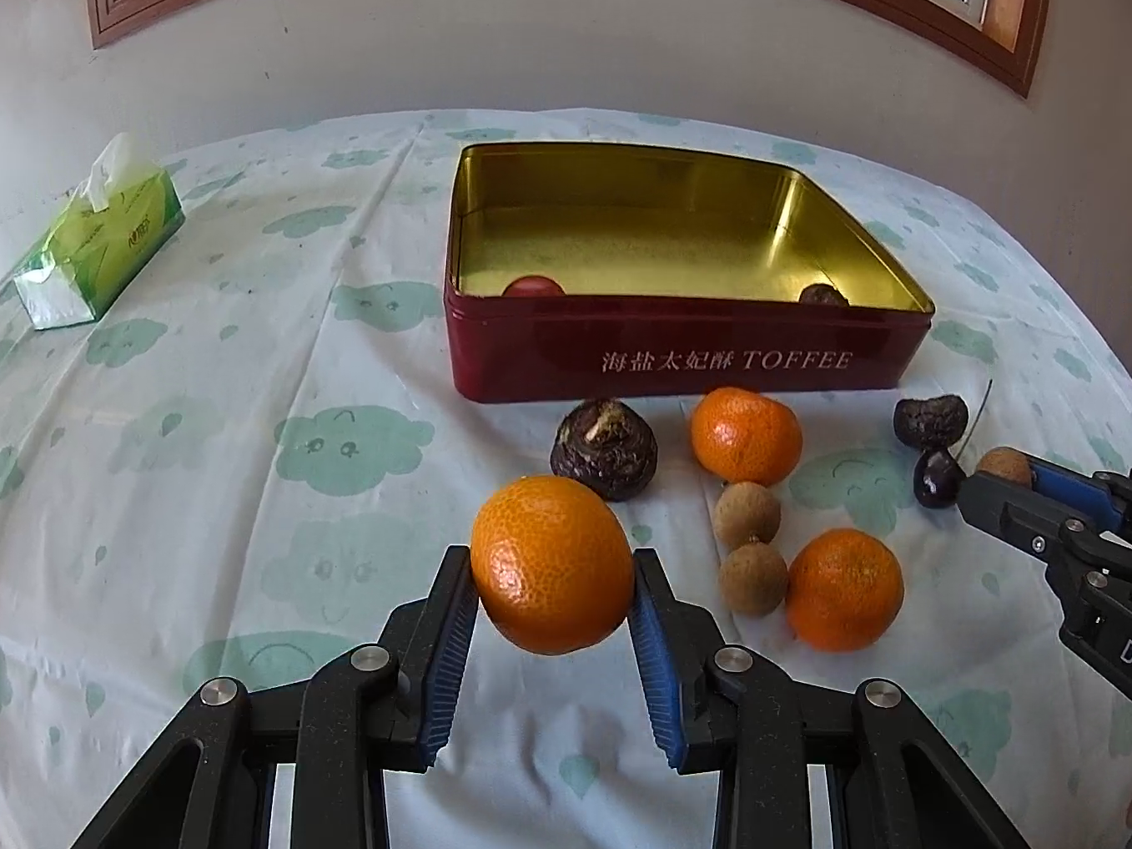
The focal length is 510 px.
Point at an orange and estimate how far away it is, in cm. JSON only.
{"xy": [553, 572], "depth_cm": 9.8}
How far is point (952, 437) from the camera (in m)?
0.179
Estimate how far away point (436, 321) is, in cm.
24.4
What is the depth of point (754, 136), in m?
0.489
